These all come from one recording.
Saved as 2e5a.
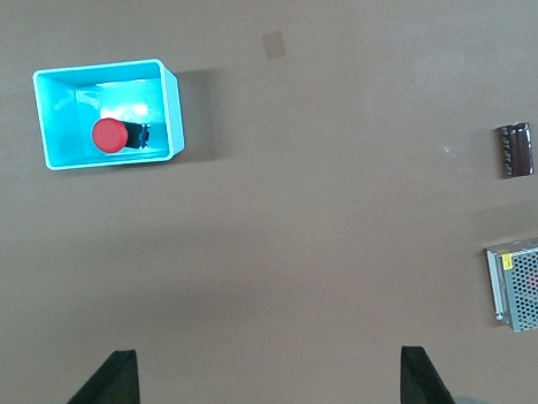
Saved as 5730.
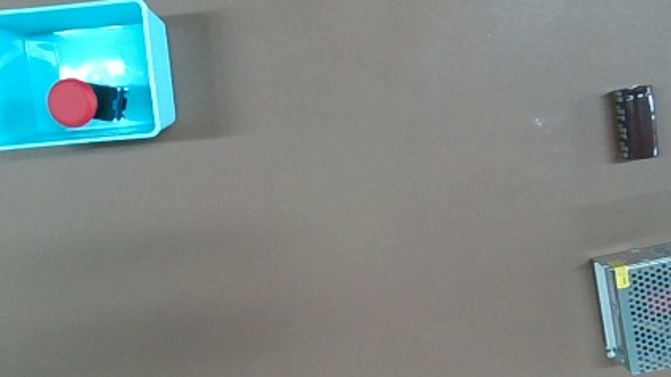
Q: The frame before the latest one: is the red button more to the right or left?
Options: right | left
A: left
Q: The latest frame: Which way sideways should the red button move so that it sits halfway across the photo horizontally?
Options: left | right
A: right
